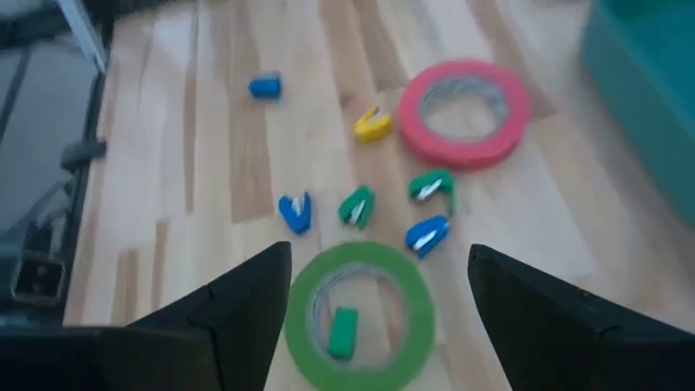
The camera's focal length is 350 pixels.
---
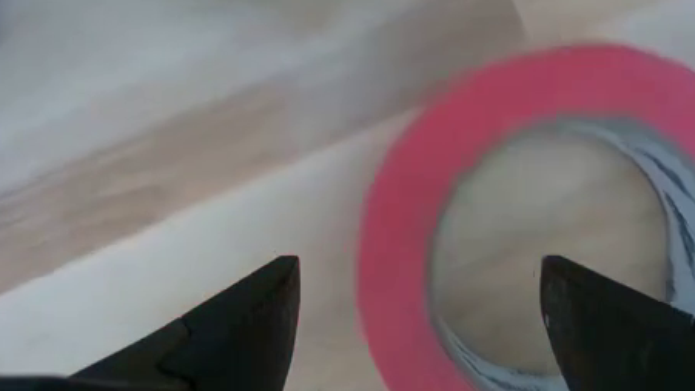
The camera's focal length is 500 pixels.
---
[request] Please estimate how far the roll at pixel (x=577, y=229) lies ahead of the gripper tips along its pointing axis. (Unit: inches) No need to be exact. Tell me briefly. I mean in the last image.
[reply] Around 2 inches to go.
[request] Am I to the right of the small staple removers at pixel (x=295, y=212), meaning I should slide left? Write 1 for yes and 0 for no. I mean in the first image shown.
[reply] 1
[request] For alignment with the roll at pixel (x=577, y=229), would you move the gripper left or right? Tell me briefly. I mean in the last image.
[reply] Hmm, right.
